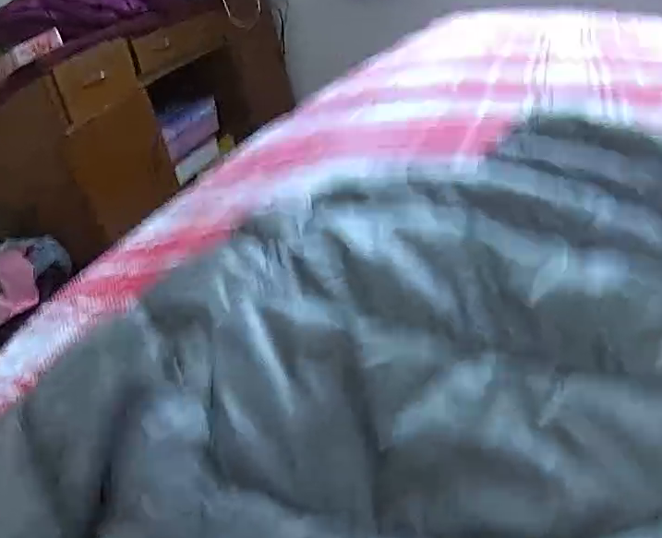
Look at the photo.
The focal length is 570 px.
Q1. the depth at the jacket @ (x=469, y=442)? Tell me briefly.
A1. About 12.5 cm from the camera.

Q2. need distance pixel (x=258, y=268) to the jacket @ (x=469, y=442)
Tell me briefly.
A2. Estimated: 9.3 cm.

Q3. Which of these two is further from the camera: pixel (x=354, y=17), pixel (x=123, y=52)? Tell me briefly.
A3. Pixel (x=354, y=17), by depth.

Q4. Pixel (x=280, y=356) is how far from the camera? Tell me briefly.
A4. Depth: 15.3 cm.

Q5. Of the two, pixel (x=510, y=204) and pixel (x=258, y=268), which one is farther back? Tell me briefly.
A5. pixel (x=510, y=204)

